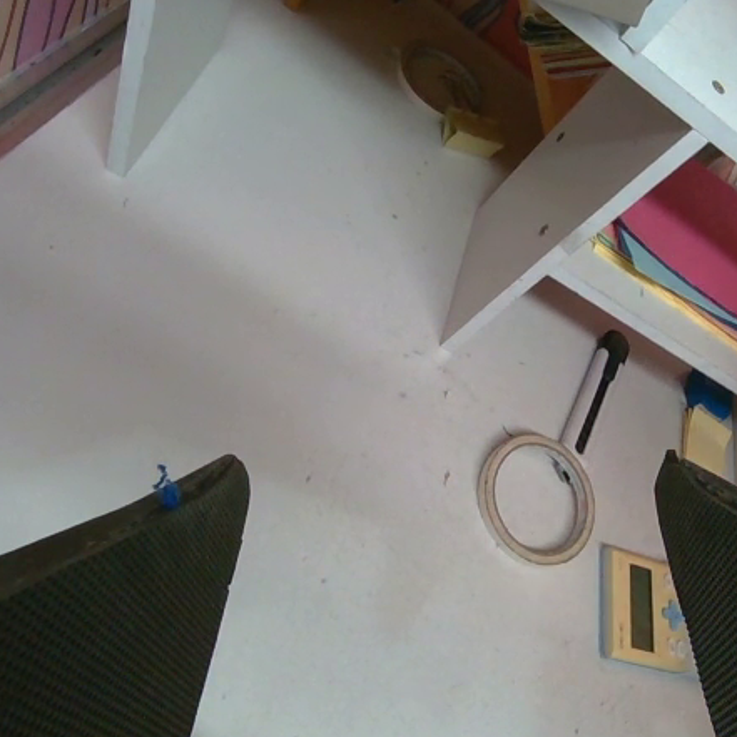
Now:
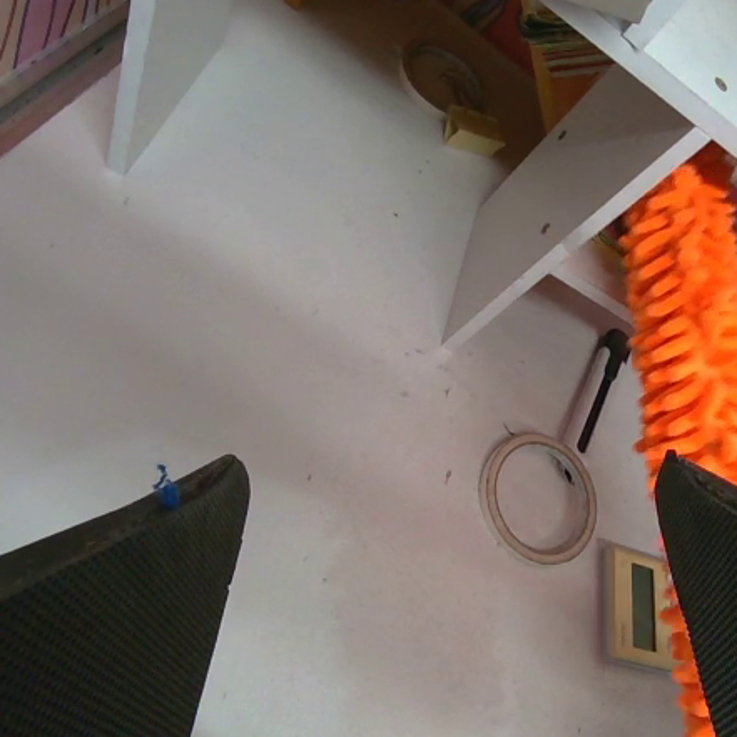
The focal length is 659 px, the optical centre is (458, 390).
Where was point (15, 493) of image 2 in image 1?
[15, 494]
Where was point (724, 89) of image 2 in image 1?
[721, 92]
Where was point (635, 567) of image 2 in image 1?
[633, 568]
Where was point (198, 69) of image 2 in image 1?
[197, 71]
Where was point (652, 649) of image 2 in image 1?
[650, 649]
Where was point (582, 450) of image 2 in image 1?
[580, 451]
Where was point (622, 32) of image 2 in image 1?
[620, 35]
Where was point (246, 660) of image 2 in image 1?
[245, 661]
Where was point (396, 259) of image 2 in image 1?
[395, 261]
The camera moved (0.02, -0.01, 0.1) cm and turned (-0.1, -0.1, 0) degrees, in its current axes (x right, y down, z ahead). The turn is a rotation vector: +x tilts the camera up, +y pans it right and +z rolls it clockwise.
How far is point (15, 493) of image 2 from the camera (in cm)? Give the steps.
Match in image 1: (15, 494)
Lens distortion: small
Corrected for the turn = (15, 494) rotated by (0.1, 0.1, 0) degrees = (17, 493)
Disparity in x = 17 - 15 = 2 px, too small to triangulate
Depth by eye: about 31.2 cm
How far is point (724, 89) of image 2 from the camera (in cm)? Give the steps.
Match in image 1: (721, 92)
Lens distortion: small
Corrected for the turn = (721, 92) rotated by (0.1, 0.1, 0) degrees = (723, 90)
Disparity in x = 723 - 724 = -1 px, too small to triangulate
Depth by eye: about 31.7 cm
